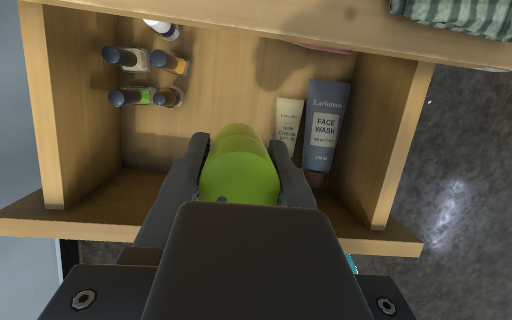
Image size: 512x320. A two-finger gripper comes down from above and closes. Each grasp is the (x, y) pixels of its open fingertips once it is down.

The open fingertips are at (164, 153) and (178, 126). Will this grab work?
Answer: No

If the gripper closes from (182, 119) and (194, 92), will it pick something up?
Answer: No

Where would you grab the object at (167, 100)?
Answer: [[166, 80], [175, 114]]

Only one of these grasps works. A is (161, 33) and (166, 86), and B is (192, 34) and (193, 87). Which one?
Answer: A

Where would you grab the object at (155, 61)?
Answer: [[164, 79], [176, 44]]

